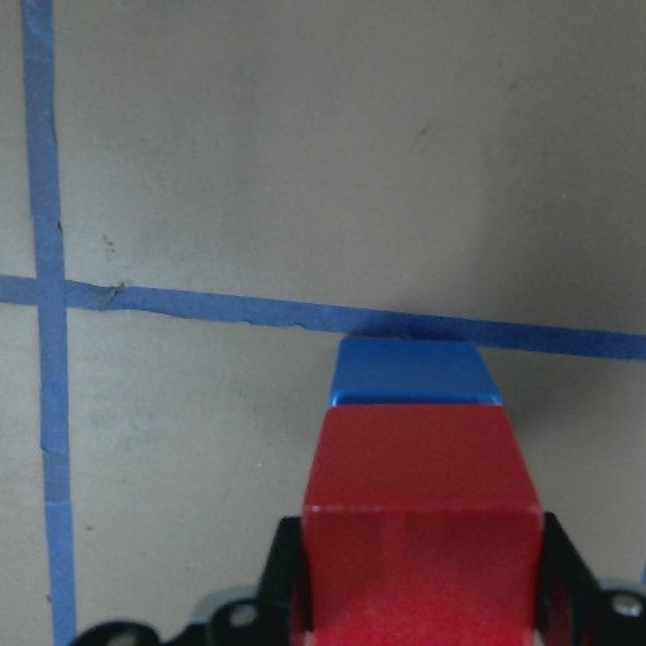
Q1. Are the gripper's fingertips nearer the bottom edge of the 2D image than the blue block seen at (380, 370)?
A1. yes

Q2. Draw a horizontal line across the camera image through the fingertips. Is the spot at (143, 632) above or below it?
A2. below

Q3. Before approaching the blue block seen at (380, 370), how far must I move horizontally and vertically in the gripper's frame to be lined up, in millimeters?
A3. left: 9 mm and up: 40 mm

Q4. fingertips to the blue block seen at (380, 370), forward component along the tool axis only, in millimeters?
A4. 36 mm

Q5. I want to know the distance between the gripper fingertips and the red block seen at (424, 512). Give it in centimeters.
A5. 4.1 cm

